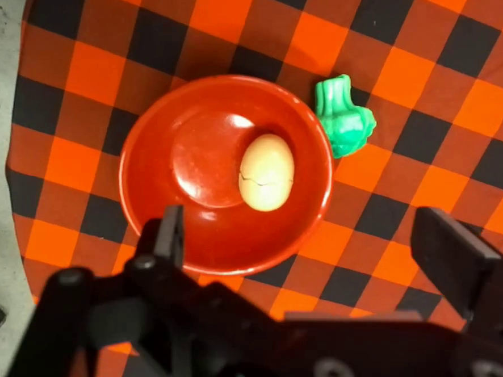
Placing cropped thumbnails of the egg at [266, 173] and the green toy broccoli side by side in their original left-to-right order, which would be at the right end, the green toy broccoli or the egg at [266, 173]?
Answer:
the green toy broccoli
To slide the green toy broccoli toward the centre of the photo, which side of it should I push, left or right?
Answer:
right
